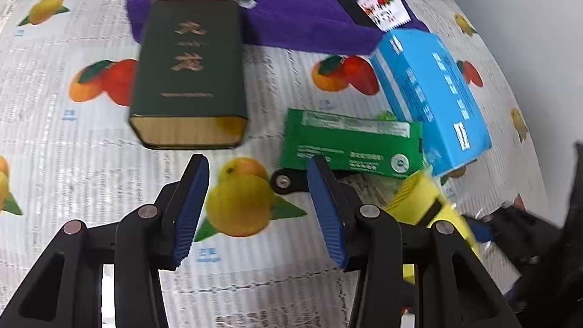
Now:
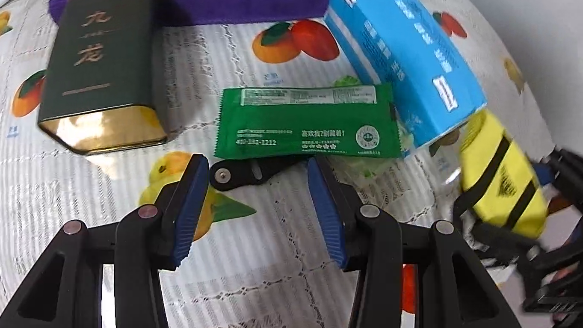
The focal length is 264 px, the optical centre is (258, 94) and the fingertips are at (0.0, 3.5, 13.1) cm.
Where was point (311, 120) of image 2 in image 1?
[358, 144]
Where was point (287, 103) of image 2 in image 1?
[341, 128]
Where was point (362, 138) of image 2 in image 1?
[395, 164]
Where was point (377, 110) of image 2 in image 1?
[409, 142]
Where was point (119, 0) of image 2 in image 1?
[212, 15]
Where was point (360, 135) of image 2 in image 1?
[394, 161]
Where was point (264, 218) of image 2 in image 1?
[312, 220]
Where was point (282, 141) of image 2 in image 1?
[335, 158]
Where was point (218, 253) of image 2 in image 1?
[273, 246]
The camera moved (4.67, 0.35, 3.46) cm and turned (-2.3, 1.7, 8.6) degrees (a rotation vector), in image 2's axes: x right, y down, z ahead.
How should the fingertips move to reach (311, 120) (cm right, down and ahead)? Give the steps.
Same point in image 1: (358, 144)
Lens distortion: too large to triangulate
Estimated depth ≈ 17.5 cm
Right of the camera = (x - centre x) × depth / focal length = (311 - 258) × 17.5 / 264 = 3.5 cm
Down from the camera = (y - centre y) × depth / focal length = (120 - 94) × 17.5 / 264 = 1.7 cm
Offset = (right, down, depth) - fingertips = (3.5, 1.7, 17.5) - (0.0, 3.5, 13.1) = (3.5, -1.8, 4.4) cm
Would closing now pinch that exact spot? no
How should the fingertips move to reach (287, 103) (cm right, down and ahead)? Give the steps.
Same point in image 1: (341, 128)
Lens distortion: too large to triangulate
Estimated depth ≈ 18.4 cm
Right of the camera = (x - centre x) × depth / focal length = (287 - 258) × 18.4 / 264 = 2.0 cm
Down from the camera = (y - centre y) × depth / focal length = (103 - 94) × 18.4 / 264 = 0.6 cm
Offset = (right, down, depth) - fingertips = (2.0, 0.6, 18.4) - (0.0, 3.5, 13.1) = (2.0, -2.9, 5.3) cm
Would closing now pinch that exact spot? no
